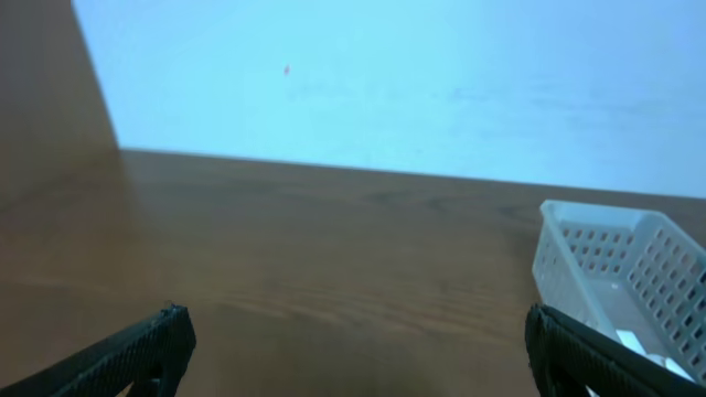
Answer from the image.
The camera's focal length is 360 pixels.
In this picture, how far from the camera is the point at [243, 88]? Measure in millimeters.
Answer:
599 mm from the camera.
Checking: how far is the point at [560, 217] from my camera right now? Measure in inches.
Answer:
It's 15.3 in away.
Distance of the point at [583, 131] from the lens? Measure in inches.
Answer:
It's 21.9 in away.
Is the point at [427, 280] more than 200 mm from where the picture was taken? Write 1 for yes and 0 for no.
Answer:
1
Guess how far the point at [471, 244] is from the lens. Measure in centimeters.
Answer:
Somewhere near 46.8 cm.
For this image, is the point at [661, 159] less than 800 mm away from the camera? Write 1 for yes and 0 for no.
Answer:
1
